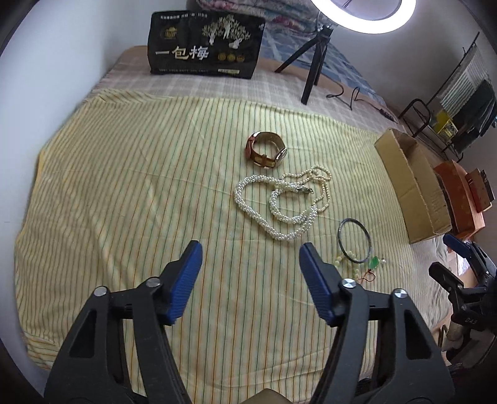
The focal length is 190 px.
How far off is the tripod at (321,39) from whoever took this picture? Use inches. roughly 11.4 in
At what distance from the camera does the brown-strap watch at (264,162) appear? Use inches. roughly 9.8 in
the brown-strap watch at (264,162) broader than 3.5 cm yes
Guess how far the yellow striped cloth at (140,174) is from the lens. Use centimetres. roughly 20.9 cm
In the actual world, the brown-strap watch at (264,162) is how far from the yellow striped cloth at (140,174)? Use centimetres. roughly 16.2 cm
